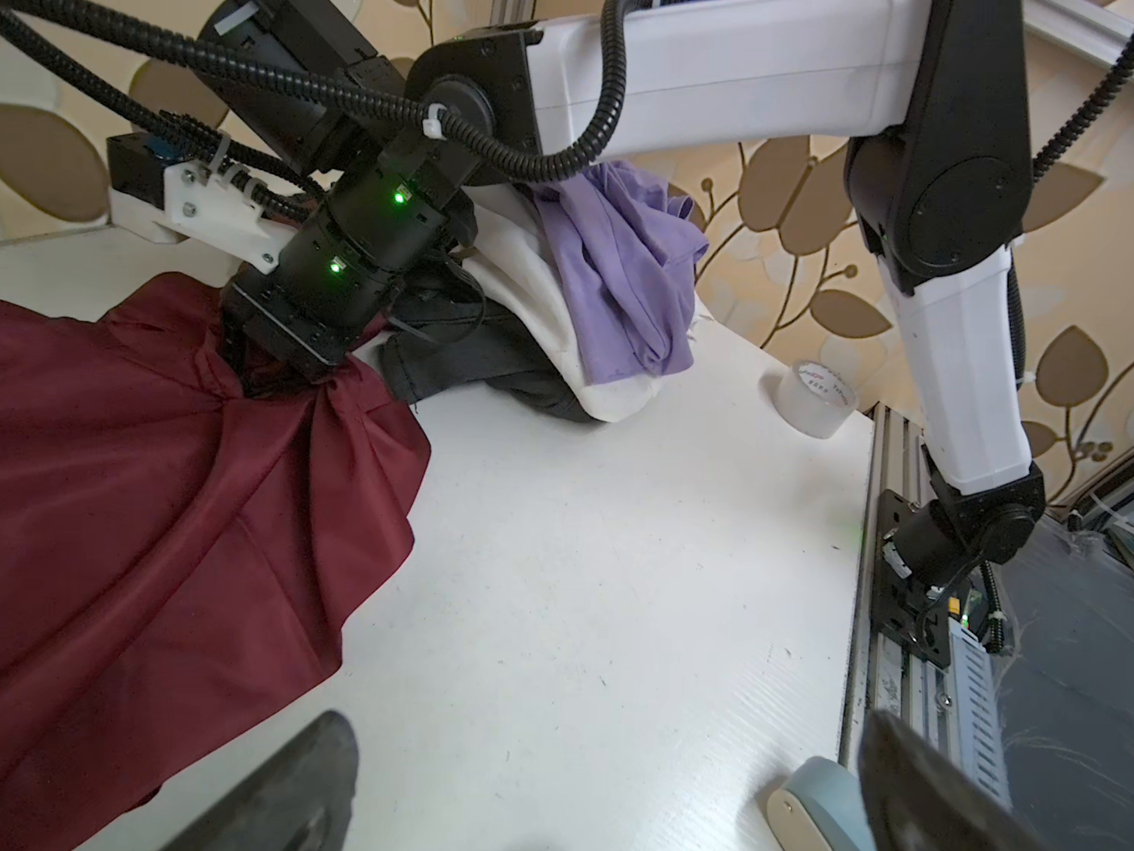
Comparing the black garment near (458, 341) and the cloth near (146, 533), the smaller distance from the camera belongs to the cloth.
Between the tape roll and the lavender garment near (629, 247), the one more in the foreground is the lavender garment.
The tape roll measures 86 millimetres across.
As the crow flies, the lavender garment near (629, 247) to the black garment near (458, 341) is 161 millimetres.
